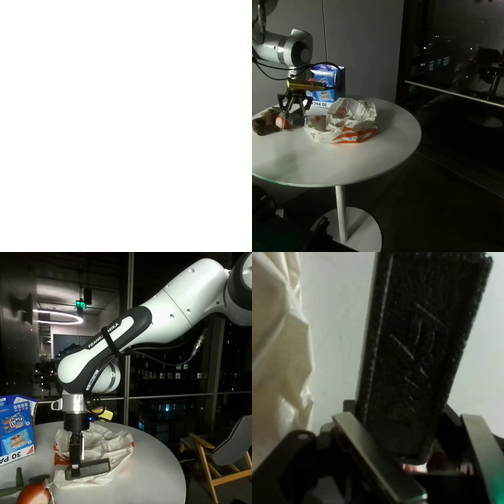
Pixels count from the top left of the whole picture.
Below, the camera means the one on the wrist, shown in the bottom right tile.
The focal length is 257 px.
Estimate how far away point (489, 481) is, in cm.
8.1
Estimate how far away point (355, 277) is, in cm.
22.4
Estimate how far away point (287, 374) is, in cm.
20.2
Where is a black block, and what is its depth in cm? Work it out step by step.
Pixel: (420, 339)
Edges: (365, 333), (459, 362)
Size in the image = √((459 - 365)² + (362 - 333)²) = 98 px
Physical size ≈ 5.3 cm
Distance = focal length · physical size / size in the image = 257 · 5.3 / 98 = 13.9 cm
